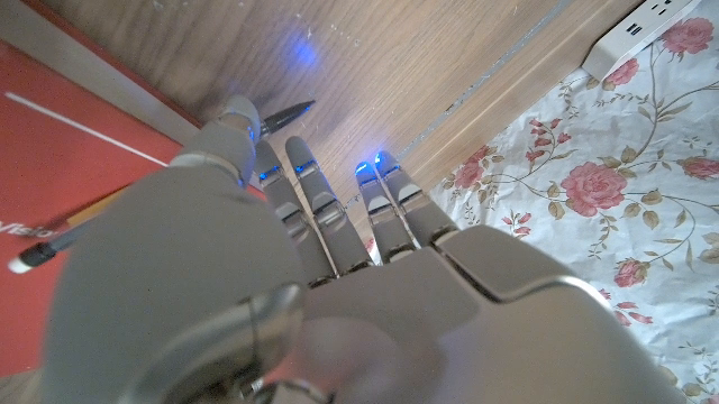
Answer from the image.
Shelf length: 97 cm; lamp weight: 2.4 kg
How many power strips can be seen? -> One
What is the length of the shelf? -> 97 cm
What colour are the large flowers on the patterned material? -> Pink
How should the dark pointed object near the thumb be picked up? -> Gently, by its sides, away from the tip
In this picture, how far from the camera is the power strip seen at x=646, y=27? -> About 38.3 cm
